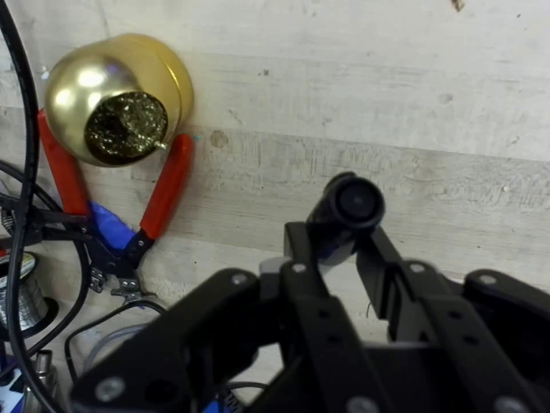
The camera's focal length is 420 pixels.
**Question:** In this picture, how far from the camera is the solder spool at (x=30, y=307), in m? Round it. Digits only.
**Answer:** 0.35

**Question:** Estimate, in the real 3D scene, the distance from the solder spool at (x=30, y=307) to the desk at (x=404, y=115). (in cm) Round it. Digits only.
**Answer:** 33

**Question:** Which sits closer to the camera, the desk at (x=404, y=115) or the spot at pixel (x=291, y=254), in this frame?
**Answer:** spot at pixel (x=291, y=254)

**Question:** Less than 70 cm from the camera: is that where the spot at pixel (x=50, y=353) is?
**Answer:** yes

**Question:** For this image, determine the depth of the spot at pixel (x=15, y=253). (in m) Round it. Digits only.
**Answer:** 0.31

